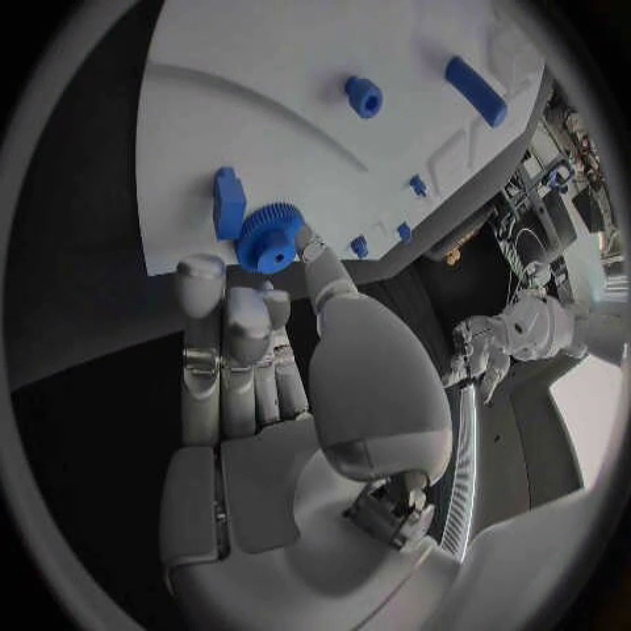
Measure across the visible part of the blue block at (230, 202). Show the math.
Actual size ~ 3.1 cm
Edges: (230, 167), (230, 241)
Apparent size = 241 - 167 = 74 px
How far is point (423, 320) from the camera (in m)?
1.63
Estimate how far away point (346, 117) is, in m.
0.07
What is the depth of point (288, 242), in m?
0.13
